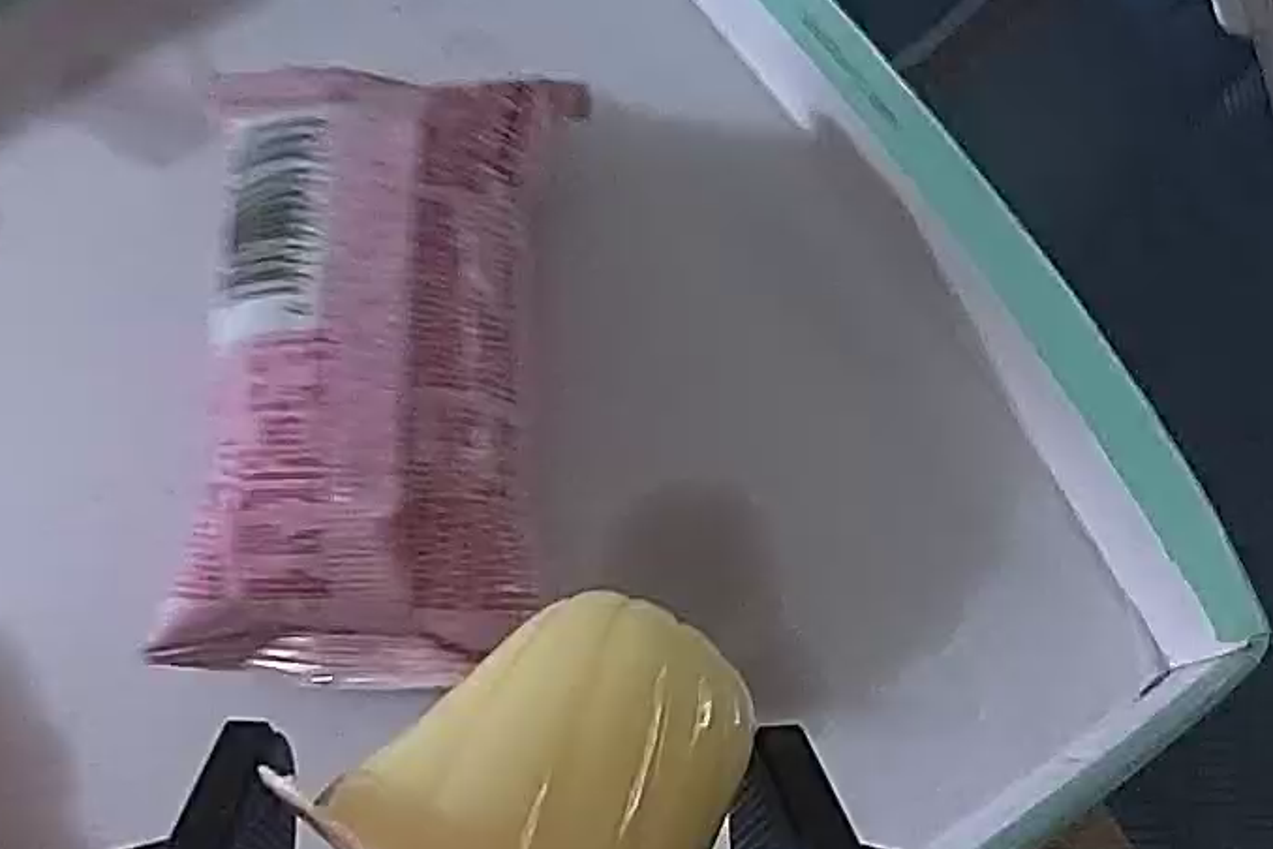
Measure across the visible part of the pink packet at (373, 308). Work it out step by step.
True size: about 9.3 cm
Edges: (337, 681), (396, 80)
Apparent size = sqrt((396 - 337)^2 + (681 - 80)^2) = 604 px
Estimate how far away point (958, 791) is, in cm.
16.8
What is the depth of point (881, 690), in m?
0.17
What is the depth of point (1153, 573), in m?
0.17
